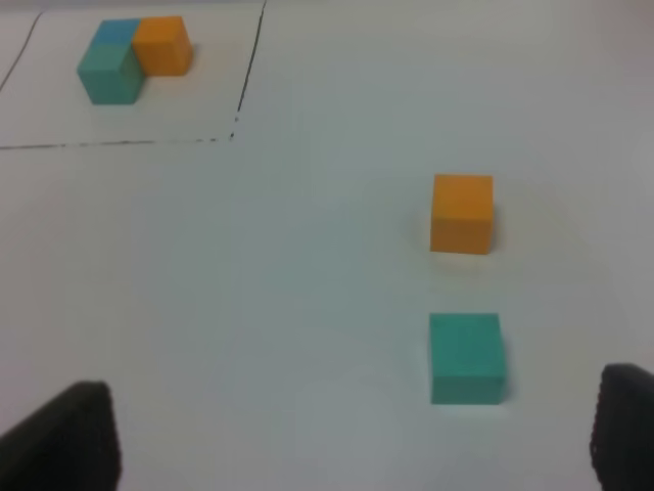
how far is the template from the camera along each axis (x right, y down, z forward)? give three numbers in millimetres.

(-111, -119, 556)

